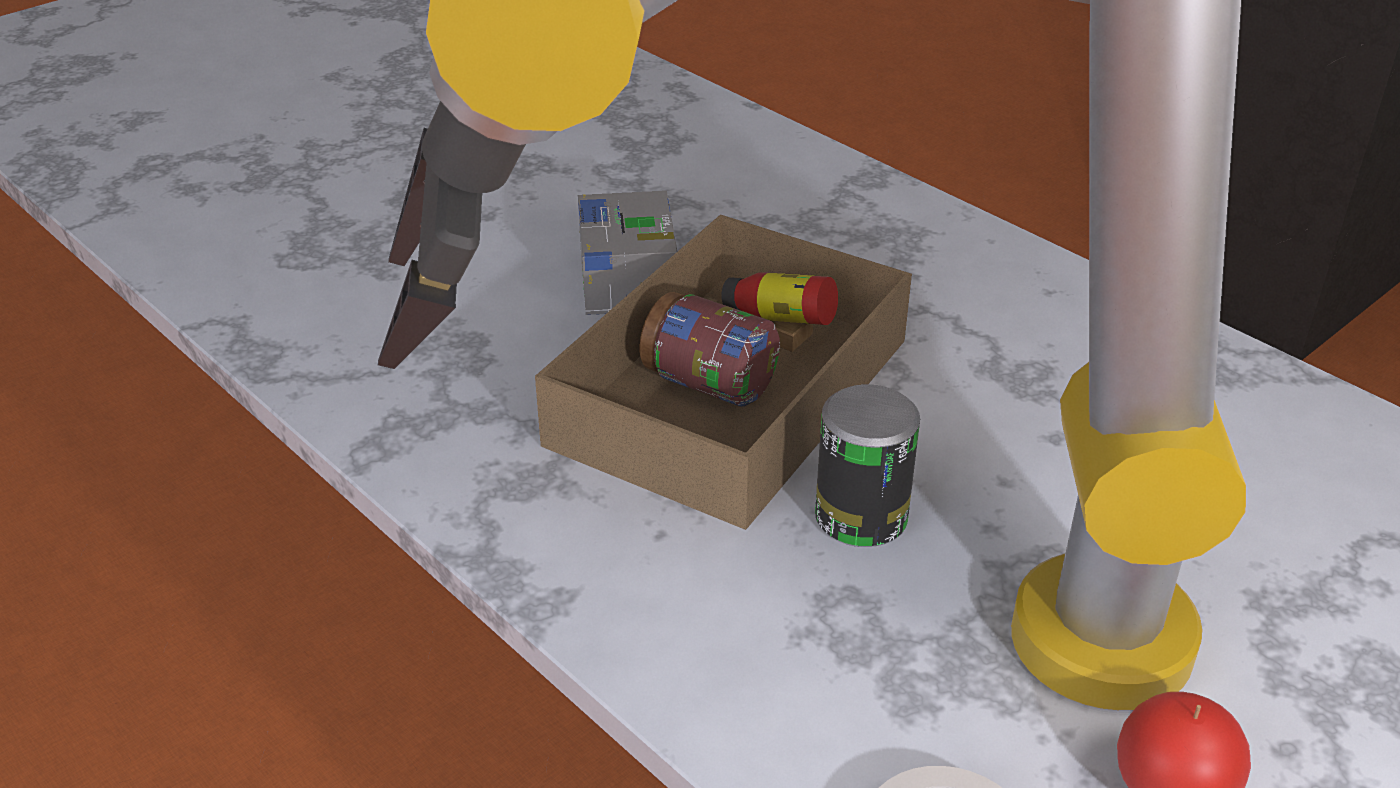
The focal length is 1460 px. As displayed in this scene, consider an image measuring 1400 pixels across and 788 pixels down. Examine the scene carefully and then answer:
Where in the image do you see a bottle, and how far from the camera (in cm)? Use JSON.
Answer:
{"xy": [783, 297], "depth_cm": 130.5}

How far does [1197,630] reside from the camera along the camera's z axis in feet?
3.372

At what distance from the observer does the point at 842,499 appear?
1115 millimetres

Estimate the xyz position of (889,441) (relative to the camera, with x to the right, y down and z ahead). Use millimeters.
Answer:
(140, 35, 1077)

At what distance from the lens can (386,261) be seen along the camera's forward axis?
146.8cm

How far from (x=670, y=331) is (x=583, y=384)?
88 millimetres

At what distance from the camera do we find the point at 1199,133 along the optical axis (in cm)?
77.3

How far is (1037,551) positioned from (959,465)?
11.3 centimetres

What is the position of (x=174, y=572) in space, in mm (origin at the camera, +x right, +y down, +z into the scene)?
(-763, 259, 2122)

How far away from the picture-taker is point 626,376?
4.307ft

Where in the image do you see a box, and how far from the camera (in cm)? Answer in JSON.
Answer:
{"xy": [622, 244], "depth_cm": 137.1}

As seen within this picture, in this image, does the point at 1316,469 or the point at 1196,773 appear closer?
the point at 1196,773

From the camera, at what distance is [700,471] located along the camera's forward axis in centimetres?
115.0

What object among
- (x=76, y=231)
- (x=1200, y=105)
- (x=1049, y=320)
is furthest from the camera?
(x=76, y=231)

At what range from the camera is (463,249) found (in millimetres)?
783

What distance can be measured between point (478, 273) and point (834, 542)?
504mm

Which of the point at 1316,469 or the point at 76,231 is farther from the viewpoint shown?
the point at 76,231

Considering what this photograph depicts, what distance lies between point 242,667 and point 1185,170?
1.562 meters

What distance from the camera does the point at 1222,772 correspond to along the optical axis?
899 mm
